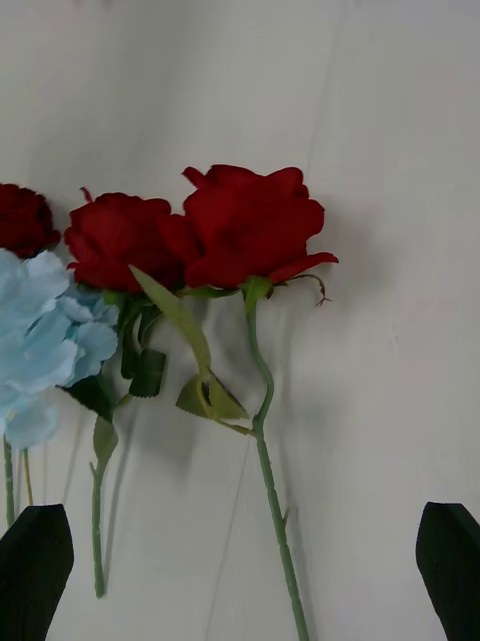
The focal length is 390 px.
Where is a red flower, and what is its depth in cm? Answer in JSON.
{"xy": [230, 225], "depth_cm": 17.6}
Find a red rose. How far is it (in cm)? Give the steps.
Location: (104, 241)
Edges: (119, 289), (130, 196)
Apparent size = sqrt((130 - 119)^2 + (289 - 196)^2) = 94 px
Actual size: about 5.8 cm
Distance = focal length * actual size / apparent size = 390 * 5.8 / 94 = 24.1 cm
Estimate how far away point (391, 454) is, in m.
0.213
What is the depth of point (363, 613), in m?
0.220
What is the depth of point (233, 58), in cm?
25.8
